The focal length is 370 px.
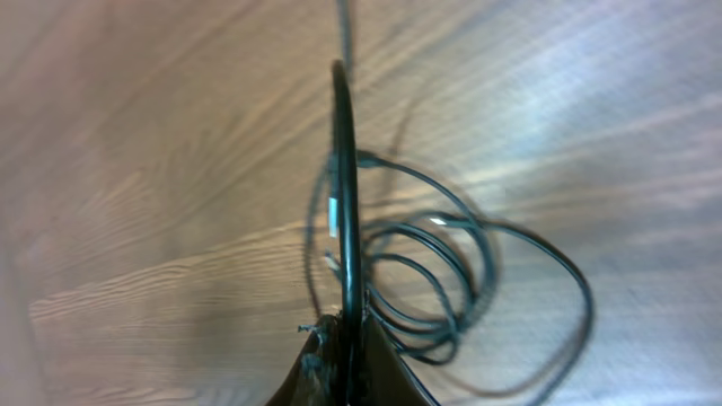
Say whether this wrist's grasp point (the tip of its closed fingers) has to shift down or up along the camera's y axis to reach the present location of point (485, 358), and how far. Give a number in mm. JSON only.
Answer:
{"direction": "down", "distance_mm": 82}

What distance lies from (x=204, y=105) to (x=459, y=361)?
0.347 metres

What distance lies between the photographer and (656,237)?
0.700ft

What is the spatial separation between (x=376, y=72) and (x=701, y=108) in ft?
0.659

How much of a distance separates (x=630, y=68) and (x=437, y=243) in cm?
16.1

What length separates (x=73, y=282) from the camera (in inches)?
22.83

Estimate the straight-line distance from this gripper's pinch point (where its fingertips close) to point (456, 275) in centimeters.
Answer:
19.5

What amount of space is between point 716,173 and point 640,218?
4.1 centimetres

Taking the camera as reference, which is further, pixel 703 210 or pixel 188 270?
pixel 188 270

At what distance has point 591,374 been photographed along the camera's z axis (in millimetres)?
239

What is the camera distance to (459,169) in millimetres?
265

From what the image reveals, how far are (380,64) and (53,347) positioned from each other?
755 mm

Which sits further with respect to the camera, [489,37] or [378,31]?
[378,31]

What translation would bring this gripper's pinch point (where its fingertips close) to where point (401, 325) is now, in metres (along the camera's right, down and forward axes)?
(0.036, 0.068, 0.207)

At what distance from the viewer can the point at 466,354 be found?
0.279m

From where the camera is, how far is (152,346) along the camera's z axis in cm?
48.7

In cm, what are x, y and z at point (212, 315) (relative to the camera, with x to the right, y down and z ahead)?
(-16.7, 13.1, 41.9)

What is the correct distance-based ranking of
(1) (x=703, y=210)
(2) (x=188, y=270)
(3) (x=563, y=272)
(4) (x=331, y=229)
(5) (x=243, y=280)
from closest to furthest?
(1) (x=703, y=210) < (3) (x=563, y=272) < (4) (x=331, y=229) < (5) (x=243, y=280) < (2) (x=188, y=270)

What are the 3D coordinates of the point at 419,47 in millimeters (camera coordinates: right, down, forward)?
(45, -113, 269)

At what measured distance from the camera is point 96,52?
1.569ft

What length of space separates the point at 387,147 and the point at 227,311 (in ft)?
0.863

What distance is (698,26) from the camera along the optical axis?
0.195 meters

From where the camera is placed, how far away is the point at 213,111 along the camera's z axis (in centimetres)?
38.1

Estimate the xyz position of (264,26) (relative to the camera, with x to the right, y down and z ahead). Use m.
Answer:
(-0.086, -0.162, 0.336)

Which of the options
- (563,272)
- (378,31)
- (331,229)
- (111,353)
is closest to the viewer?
(563,272)

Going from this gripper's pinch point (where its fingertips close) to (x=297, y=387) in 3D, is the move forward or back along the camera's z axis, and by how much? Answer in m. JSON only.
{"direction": "back", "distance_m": 0.035}

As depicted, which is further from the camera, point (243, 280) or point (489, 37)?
point (243, 280)
